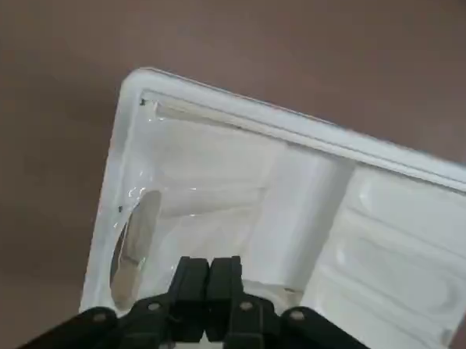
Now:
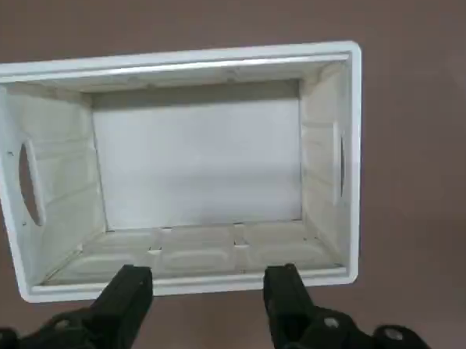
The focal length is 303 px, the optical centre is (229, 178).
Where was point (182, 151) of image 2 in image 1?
[269, 201]
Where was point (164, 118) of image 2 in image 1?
[265, 158]
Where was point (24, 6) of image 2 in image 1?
out of view
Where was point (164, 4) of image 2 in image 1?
[312, 16]
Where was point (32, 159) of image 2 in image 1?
[132, 206]
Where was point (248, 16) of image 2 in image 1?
[394, 72]
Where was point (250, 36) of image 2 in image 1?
[386, 95]
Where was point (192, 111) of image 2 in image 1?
[300, 161]
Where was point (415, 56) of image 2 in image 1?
out of view
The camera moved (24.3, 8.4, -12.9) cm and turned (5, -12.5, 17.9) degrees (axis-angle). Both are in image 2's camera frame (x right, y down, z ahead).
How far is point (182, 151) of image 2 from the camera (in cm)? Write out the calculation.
In image 1: (269, 201)
Lens distortion: small
With the camera's turn undone = (269, 201) rotated by (-5, 12.5, -17.9) degrees = (349, 204)
Parallax in x = 349 - 182 = 167 px
Pixels from centre = 349 - 229 = 120 px
Depth = (focal length · move right - pixels from centre · move ahead) / parallax = (303 · 24.3 - 120 · (-12.9)) / 167 = (7362.9 - (-1548)) / 167 = 8910.9 / 167 = 53.4 cm
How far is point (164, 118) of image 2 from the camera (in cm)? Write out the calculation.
In image 1: (265, 158)
Lens distortion: small
With the camera's turn undone = (265, 158) rotated by (-5, 12.5, -17.9) degrees = (329, 163)
Parallax in x = 329 - 164 = 165 px
Pixels from centre = 329 - 229 = 100 px
Depth = (focal length · move right - pixels from centre · move ahead) / parallax = (303 · 24.3 - 100 · (-12.9)) / 165 = (7362.9 - (-1290)) / 165 = 8652.9 / 165 = 52.4 cm
